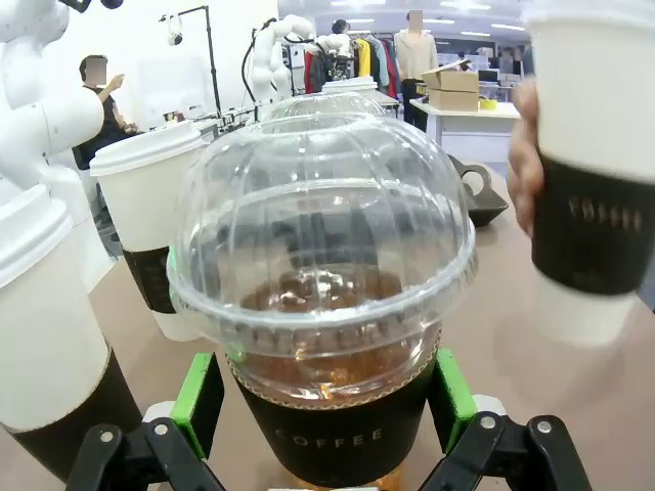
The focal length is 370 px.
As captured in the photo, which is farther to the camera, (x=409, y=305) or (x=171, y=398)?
(x=171, y=398)

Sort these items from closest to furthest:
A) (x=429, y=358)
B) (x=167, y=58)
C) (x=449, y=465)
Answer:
(x=449, y=465) < (x=429, y=358) < (x=167, y=58)

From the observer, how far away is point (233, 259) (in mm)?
89

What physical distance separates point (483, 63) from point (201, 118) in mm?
5214

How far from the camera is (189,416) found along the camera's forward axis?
0.314 ft

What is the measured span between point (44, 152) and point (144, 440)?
0.649 meters

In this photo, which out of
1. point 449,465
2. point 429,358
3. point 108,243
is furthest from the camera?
point 108,243

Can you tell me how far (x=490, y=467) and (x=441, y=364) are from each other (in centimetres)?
4.1

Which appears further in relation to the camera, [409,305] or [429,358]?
[429,358]

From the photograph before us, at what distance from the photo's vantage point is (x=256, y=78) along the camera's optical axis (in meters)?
2.092

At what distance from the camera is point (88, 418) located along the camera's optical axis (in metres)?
0.124

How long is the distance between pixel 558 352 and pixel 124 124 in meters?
3.189

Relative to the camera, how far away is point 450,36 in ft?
16.766

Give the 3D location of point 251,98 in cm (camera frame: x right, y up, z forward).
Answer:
(-51.5, 105.1, 229.3)

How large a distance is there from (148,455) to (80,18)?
158.95 inches

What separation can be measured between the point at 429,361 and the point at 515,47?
687.8cm

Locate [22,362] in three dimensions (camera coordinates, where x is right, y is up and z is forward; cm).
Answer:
(-10.8, -3.8, 9.5)

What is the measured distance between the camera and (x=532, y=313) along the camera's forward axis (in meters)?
0.281

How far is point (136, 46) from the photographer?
2.156 metres

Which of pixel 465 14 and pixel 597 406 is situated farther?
pixel 465 14

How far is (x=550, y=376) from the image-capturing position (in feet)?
0.718

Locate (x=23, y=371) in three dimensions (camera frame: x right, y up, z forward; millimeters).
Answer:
(-110, -42, 96)

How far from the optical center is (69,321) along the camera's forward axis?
0.386ft
